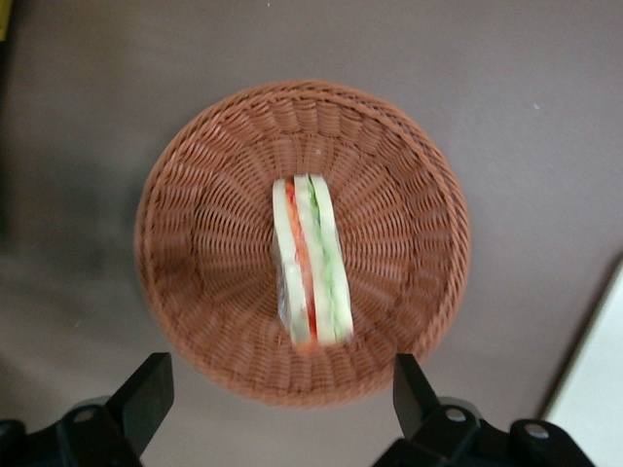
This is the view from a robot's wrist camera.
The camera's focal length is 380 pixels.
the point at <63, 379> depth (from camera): 41.2 cm
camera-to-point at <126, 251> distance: 38.5 cm
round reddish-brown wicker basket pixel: <203, 253>
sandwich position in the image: <309, 261>
